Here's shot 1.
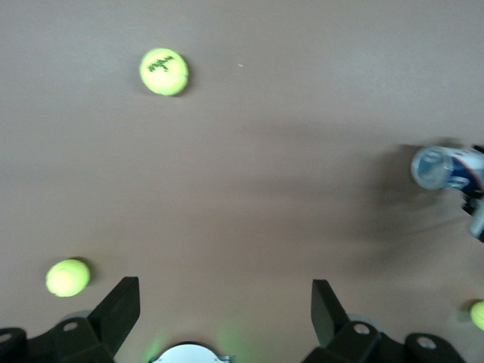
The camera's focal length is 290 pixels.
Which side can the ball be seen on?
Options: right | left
left
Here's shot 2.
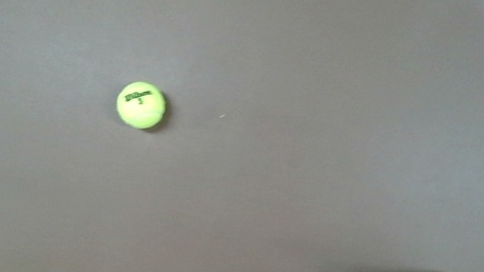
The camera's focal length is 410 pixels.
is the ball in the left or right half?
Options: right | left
left
